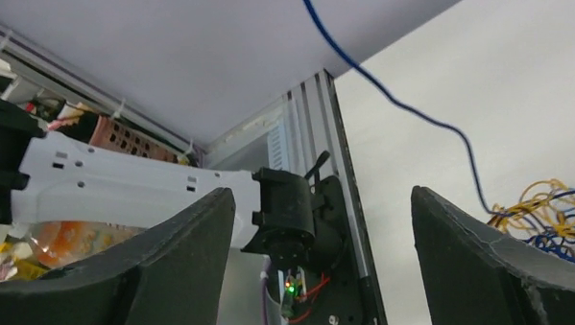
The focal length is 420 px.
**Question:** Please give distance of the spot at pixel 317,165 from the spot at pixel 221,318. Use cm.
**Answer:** ~24.9 centimeters

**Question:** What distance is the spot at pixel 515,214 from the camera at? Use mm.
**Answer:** ~382 millimeters

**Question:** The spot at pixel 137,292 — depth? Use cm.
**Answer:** ~7.7 centimeters

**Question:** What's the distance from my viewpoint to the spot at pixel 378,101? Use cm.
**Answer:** ~57.7 centimeters

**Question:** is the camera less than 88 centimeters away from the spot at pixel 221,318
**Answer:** yes

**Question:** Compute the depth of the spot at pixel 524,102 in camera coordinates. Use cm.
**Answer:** ~43.1 centimeters

